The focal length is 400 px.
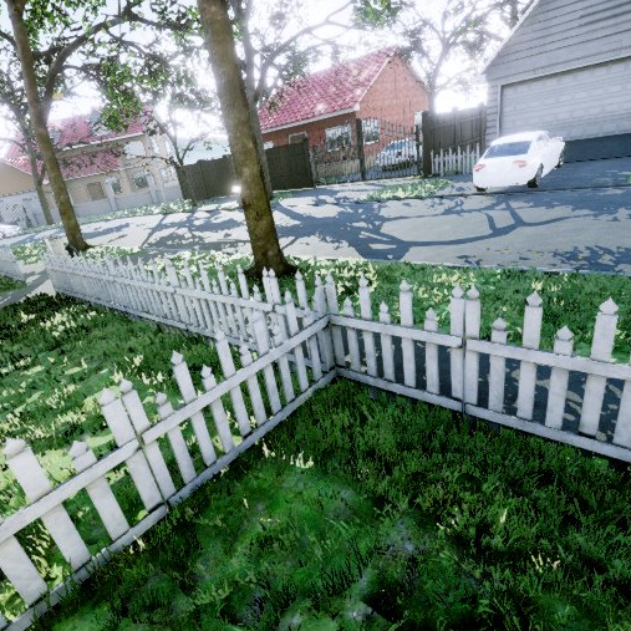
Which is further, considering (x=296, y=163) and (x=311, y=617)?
(x=296, y=163)

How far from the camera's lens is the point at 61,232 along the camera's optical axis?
86.1ft

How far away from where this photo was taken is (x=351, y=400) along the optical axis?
3798 millimetres

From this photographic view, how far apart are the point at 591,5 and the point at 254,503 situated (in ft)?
64.3

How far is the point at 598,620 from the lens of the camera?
1.92m

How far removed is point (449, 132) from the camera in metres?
19.6

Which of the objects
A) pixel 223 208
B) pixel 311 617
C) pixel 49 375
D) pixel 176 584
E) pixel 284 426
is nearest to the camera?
pixel 311 617

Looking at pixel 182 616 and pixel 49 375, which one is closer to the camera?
pixel 182 616

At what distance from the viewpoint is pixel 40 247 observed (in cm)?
1970

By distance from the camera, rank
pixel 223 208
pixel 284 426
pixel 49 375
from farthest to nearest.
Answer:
pixel 223 208 → pixel 49 375 → pixel 284 426

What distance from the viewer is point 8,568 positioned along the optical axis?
194 centimetres

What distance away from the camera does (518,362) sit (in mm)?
4121

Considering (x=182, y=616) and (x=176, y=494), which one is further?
(x=176, y=494)

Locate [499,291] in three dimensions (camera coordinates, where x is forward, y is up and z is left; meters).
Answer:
(5.82, 0.32, -2.55)

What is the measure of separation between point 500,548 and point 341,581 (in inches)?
36.2

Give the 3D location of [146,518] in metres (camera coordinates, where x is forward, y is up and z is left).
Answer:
(2.54, -1.37, 1.14)

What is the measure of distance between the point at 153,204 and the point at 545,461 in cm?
3537

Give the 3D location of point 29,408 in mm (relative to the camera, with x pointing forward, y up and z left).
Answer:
(4301, -1079, 3308)

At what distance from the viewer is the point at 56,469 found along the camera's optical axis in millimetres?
3333

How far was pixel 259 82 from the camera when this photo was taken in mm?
19990

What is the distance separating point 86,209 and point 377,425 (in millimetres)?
38304

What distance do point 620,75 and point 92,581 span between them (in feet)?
66.3

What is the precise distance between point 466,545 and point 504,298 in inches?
162
